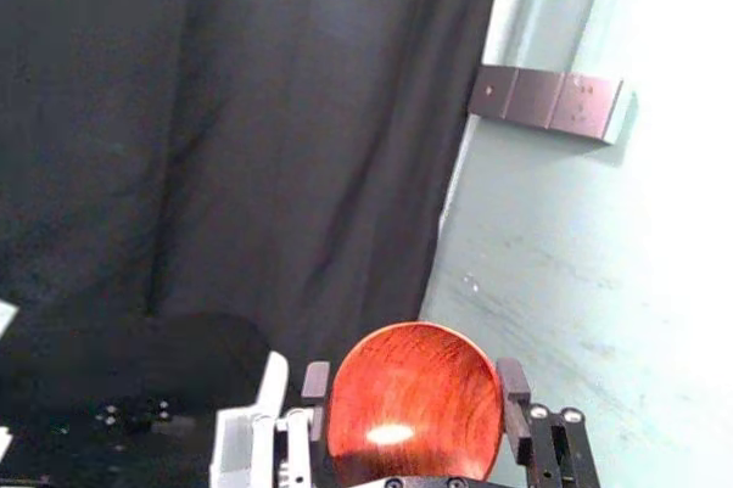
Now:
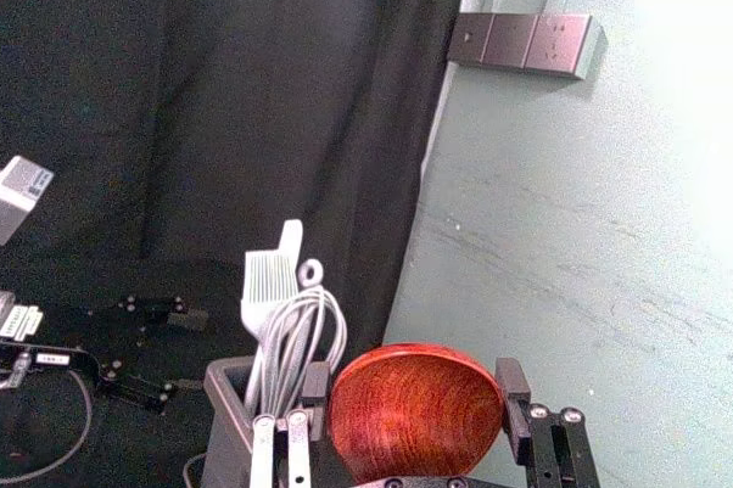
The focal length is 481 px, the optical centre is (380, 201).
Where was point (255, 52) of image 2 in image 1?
[268, 107]
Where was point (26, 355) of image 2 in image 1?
out of view
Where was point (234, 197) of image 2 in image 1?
[243, 251]
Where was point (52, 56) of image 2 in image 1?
[61, 116]
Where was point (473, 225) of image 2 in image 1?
[491, 288]
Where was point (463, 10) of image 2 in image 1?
[485, 62]
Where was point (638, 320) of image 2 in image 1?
[671, 415]
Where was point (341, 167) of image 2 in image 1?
[355, 220]
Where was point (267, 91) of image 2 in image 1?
[279, 145]
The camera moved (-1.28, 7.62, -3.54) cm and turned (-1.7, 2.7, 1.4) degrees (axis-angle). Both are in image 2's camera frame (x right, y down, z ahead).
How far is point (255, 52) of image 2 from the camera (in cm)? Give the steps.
In image 1: (268, 107)
Lens distortion: small
Without the rotation = (268, 107) rotated by (1.7, -2.7, -1.4) degrees = (241, 94)
Parallax in y = 94 - 52 = 42 px
Pixels from centre = 94 - 201 = -107 px
Depth = (focal length × move down - pixels from centre × move ahead) / parallax = (481 × 7.62 - (-107) × (-3.54)) / 42 = (3665.22 - 378.78) / 42 = 3286.44 / 42 = 78.2 cm
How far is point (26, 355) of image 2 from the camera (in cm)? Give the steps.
In image 1: out of view, so can't triangulate
Depth ≈ 35.3 cm
